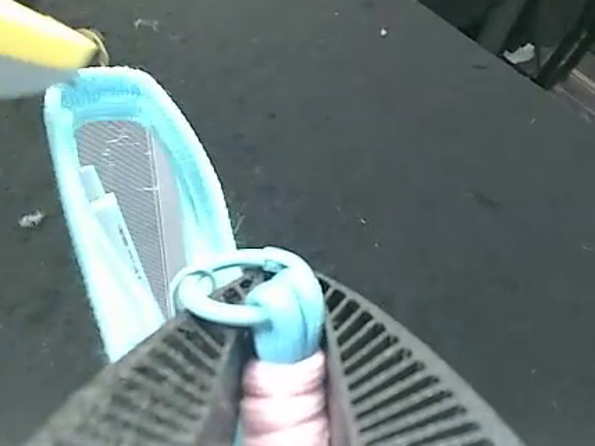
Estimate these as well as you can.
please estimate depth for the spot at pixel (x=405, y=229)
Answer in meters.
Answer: Around 0.385 meters.
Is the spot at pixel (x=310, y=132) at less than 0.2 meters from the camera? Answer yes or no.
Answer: No.
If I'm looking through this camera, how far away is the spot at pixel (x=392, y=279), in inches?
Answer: Around 14.5 inches.
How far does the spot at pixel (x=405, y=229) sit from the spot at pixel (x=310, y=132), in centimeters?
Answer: Around 8.9 centimeters.
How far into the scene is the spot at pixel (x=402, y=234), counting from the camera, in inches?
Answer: Around 15.1 inches.
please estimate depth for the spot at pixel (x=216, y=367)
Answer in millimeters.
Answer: Around 104 millimeters.
